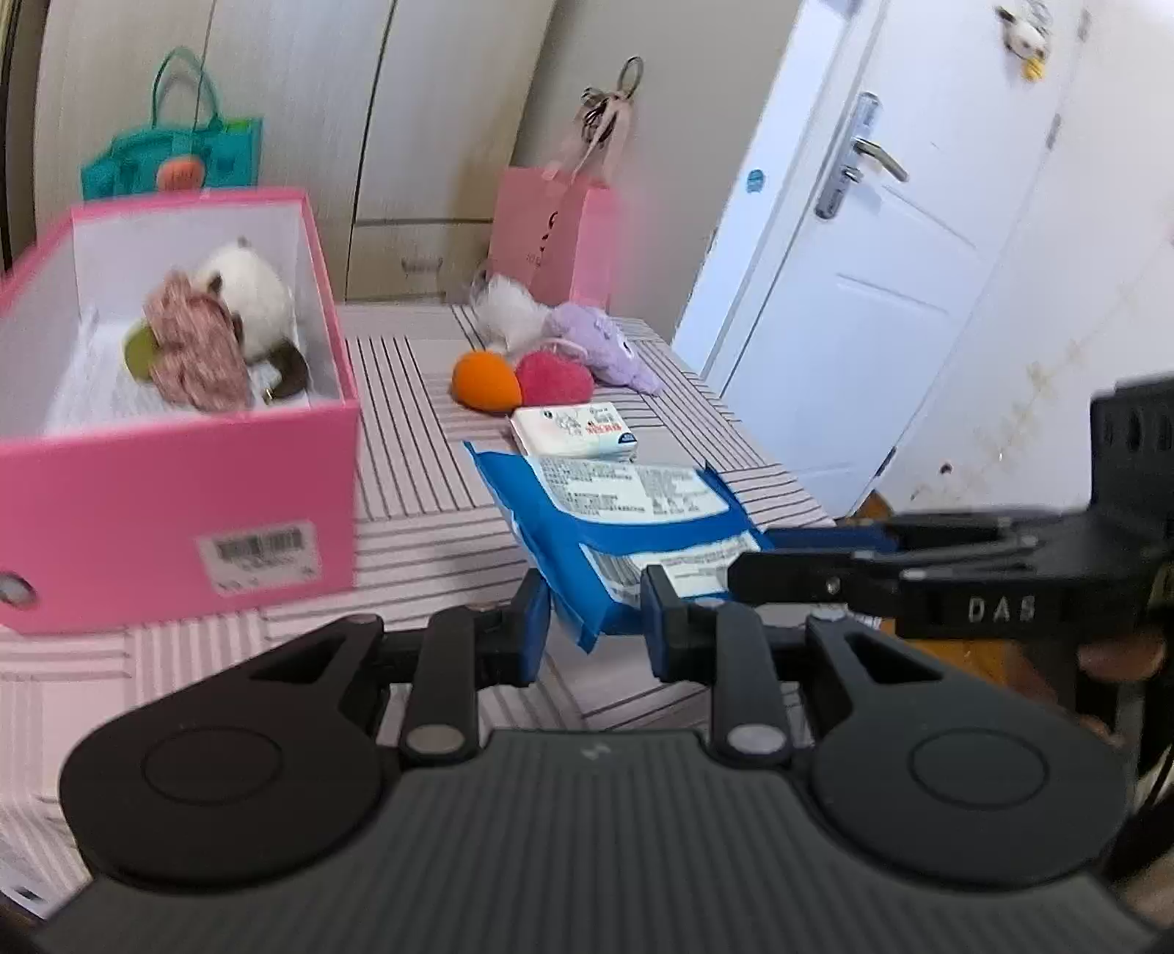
Estimate the camera's range to the orange sponge at <486, 385>. Tell me briefly.
The depth of the orange sponge at <486, 385> is 14.4 in.
Estimate the camera's range to the blue wipes packet. Tell me briefly.
The depth of the blue wipes packet is 7.1 in.
Estimate the camera's range to the teal bag. Tell me briefly.
The depth of the teal bag is 23.6 in.
